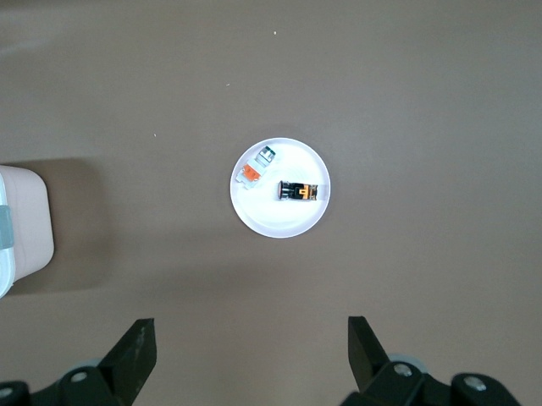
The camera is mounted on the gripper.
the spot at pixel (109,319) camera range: 646 millimetres
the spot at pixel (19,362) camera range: 653 millimetres
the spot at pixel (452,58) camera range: 605 millimetres
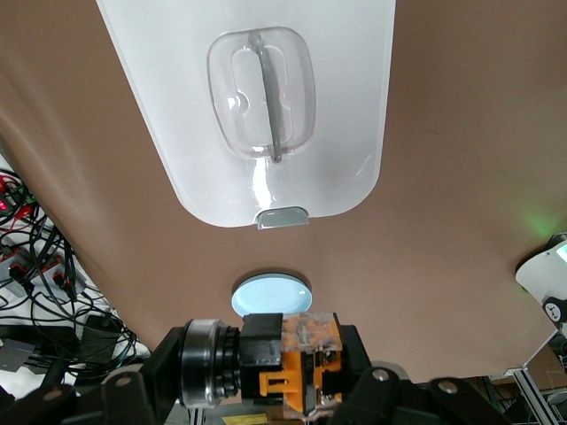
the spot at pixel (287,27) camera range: 286 millimetres
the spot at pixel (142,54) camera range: 292 millimetres
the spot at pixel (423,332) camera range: 979 millimetres
